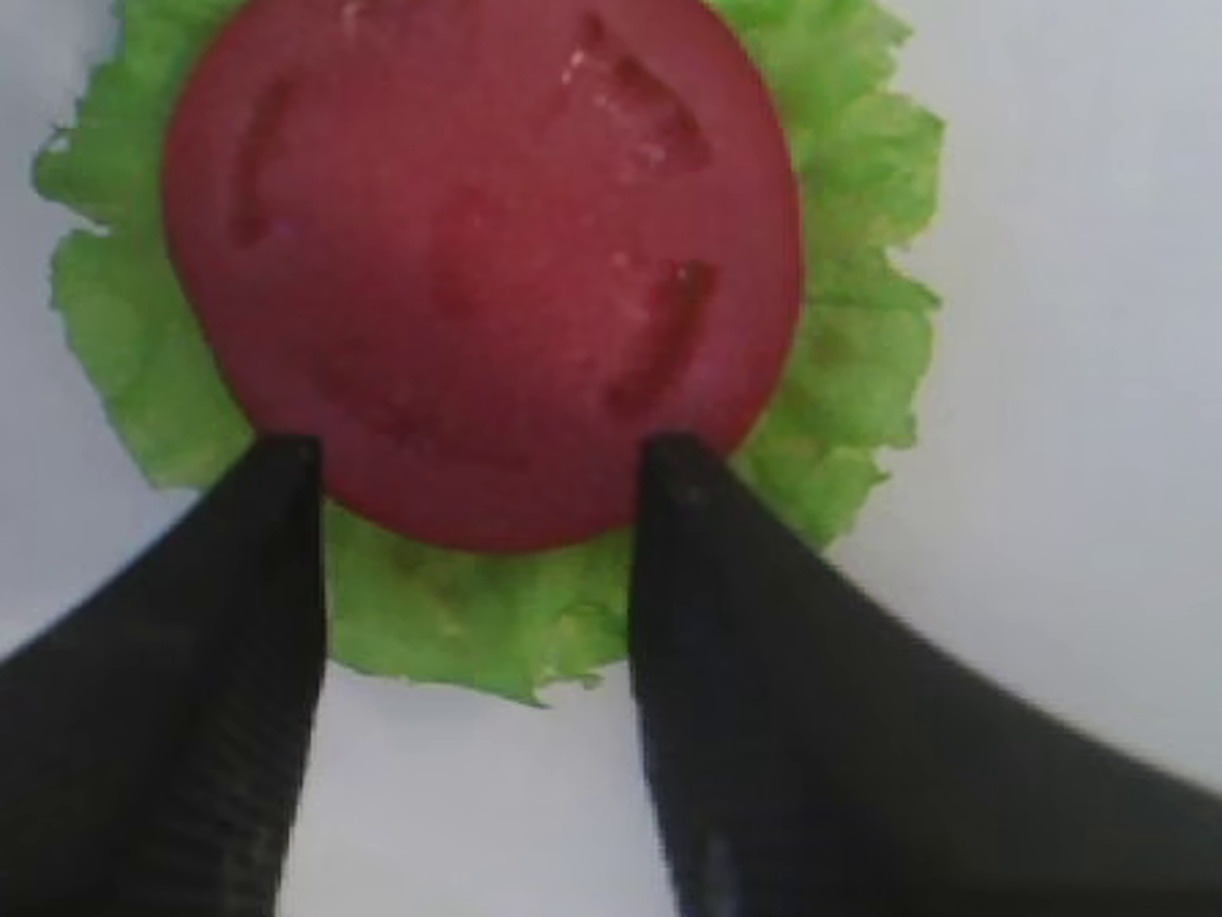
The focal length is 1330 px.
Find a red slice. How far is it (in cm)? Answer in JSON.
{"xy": [484, 227], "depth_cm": 16.6}
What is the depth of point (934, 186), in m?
0.173
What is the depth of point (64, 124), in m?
0.203
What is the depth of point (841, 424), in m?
0.175
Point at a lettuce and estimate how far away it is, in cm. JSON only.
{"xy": [508, 629], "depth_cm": 18.3}
